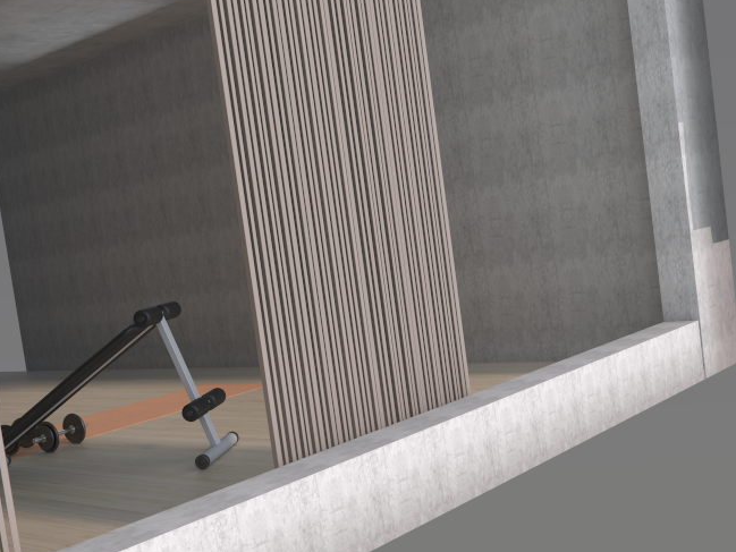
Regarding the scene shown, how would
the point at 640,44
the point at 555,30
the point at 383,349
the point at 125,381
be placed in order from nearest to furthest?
the point at 383,349, the point at 640,44, the point at 555,30, the point at 125,381

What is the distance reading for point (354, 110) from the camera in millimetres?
3610

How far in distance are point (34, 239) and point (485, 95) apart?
5294 mm

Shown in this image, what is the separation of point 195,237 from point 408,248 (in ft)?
15.3

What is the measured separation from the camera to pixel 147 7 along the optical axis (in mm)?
7282

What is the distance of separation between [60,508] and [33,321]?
621 centimetres

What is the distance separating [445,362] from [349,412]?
61 centimetres

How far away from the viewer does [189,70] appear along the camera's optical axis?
798 cm

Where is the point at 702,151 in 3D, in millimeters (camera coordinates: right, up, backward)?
(1773, 659, -5459)

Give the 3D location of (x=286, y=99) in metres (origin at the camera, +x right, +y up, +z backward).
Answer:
(-0.27, 0.59, -3.35)

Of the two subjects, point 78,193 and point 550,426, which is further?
point 78,193

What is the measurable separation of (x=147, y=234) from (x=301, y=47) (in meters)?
5.42

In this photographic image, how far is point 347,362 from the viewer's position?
3484 millimetres

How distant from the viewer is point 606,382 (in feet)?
14.7

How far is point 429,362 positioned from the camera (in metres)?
3.84

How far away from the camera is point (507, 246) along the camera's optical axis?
20.8 feet

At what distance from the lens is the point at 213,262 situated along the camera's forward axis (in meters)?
8.08

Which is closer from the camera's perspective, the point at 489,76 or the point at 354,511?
the point at 354,511

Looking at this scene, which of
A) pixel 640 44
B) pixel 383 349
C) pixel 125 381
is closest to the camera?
pixel 383 349

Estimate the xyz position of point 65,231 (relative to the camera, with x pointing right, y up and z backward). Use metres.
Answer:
(-2.85, 0.42, -9.36)

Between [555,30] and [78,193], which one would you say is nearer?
[555,30]

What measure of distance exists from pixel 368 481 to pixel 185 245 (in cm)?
538

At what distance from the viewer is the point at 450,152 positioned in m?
6.52
